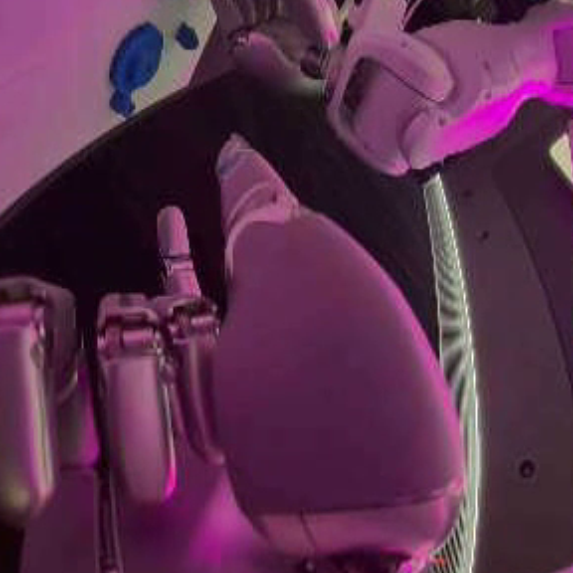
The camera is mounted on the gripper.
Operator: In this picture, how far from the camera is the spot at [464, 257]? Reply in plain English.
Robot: It's about 1.76 m away.
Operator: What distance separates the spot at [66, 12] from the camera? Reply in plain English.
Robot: The depth is 0.09 m.
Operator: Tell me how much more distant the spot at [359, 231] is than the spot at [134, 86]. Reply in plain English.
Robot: 1.11 m farther.
